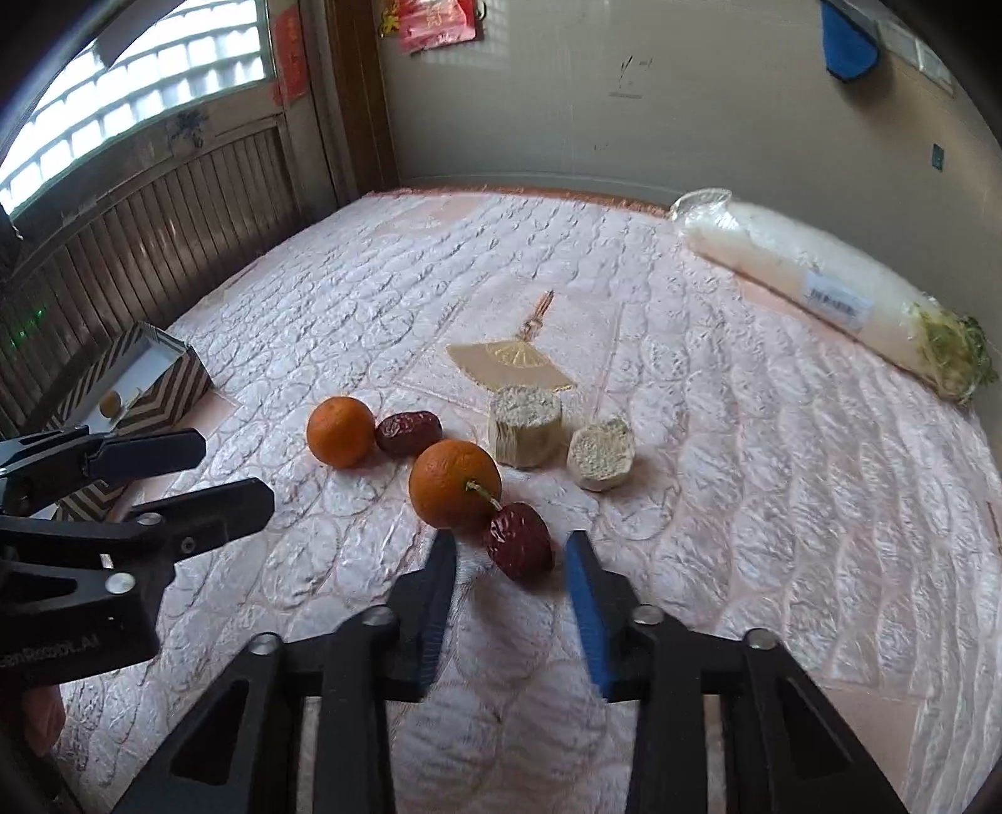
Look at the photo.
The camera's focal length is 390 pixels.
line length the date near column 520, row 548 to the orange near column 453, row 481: 31 mm
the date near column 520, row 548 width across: 27 mm
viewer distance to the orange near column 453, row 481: 125 mm
